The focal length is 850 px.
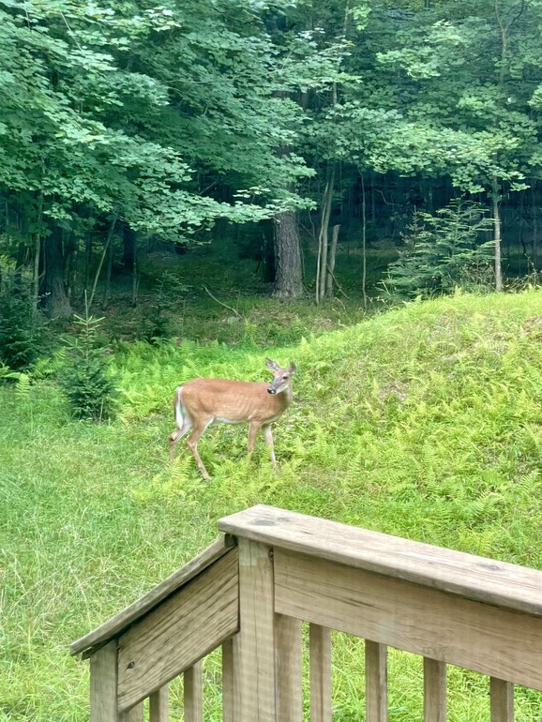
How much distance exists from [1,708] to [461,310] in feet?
23.9

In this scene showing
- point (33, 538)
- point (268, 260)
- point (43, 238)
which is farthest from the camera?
point (268, 260)

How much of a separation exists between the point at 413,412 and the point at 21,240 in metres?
8.45

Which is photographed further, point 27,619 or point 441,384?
point 441,384

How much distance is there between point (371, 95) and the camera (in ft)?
61.3

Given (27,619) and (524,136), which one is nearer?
(27,619)

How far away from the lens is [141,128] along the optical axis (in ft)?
46.6

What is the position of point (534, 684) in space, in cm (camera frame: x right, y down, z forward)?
(38, 46, 121)

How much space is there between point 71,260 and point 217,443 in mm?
10321

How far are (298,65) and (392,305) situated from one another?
445 centimetres

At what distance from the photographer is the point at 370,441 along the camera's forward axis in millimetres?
7312

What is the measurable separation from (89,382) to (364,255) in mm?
11084

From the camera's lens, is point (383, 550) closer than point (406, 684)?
Yes

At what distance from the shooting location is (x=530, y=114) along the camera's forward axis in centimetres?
1835

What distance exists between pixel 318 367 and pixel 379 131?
29.8 ft

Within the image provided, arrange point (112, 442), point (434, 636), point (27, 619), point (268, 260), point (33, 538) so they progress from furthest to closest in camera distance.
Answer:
1. point (268, 260)
2. point (112, 442)
3. point (33, 538)
4. point (27, 619)
5. point (434, 636)

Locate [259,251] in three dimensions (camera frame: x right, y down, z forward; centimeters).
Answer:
(-31, -291, 2270)

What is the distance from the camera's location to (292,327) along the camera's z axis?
15.8 metres

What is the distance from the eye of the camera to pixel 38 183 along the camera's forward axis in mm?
11563

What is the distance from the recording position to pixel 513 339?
338 inches

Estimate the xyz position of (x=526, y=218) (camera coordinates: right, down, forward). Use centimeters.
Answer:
(668, -374, 2216)

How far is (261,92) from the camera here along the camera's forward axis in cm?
1425

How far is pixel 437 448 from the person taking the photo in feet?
22.7
